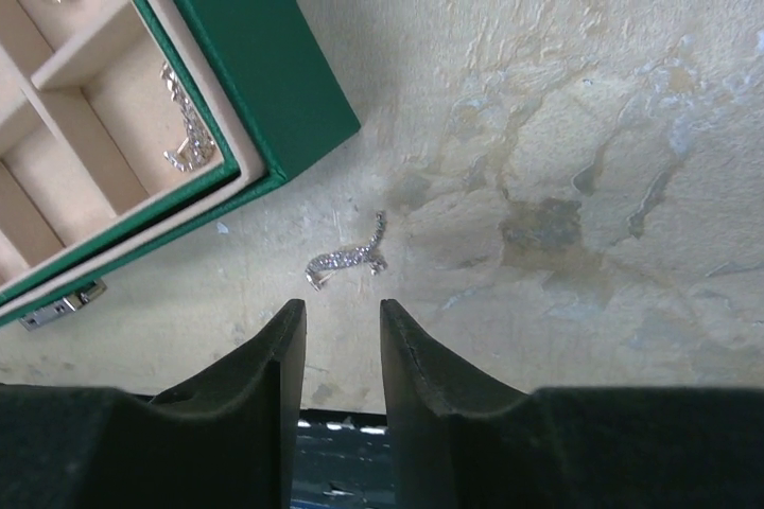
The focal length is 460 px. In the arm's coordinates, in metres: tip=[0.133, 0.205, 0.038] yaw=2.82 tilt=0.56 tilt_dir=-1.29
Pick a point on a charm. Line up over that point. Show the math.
Charm: at (343, 259)
Where the gripper would land: (371, 267)
Error right in the image ≈ -0.011 m
Error up in the image ≈ 0.002 m
Image right, in the arm's axes = (cos(yaw), sin(yaw)) = (cos(2.82), sin(2.82)) = (-0.949, 0.316)
Image up, in the arm's axes = (-sin(yaw), cos(yaw)) = (-0.316, -0.949)
Move = error right · image right + error up · image up = -0.011 · (-0.949, 0.316) + 0.002 · (-0.316, -0.949) = (0.010, -0.005) m
Target = tip + move = (0.133, 0.205) + (0.010, -0.005) = (0.143, 0.200) m
Distance to move = √(0.010² + (-0.005)²) = 0.011 m
Lined up before moving (within 0.02 m)? 0.011 < 0.02, so yes
